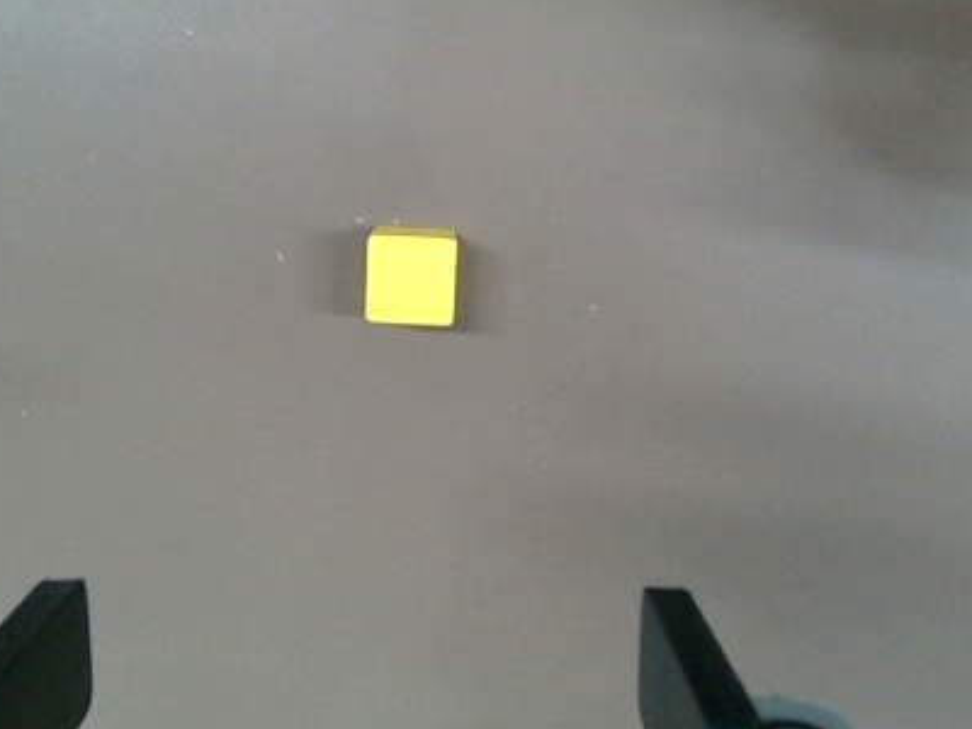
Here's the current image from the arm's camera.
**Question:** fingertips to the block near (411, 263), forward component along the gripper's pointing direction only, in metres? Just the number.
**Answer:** 0.368

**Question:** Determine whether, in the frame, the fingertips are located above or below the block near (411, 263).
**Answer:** below

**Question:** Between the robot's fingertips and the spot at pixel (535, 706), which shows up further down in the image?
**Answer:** the spot at pixel (535, 706)

